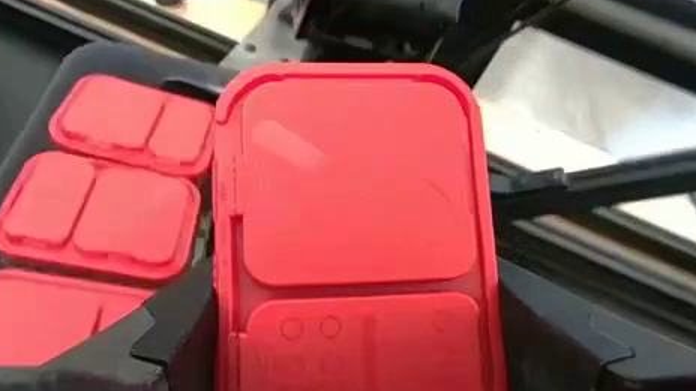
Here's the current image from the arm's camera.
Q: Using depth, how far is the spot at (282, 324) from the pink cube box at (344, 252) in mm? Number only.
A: 15
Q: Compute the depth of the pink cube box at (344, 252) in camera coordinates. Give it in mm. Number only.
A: 78
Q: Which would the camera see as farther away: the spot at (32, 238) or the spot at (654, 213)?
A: spot at (654, 213)
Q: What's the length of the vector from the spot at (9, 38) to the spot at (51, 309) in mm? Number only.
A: 292
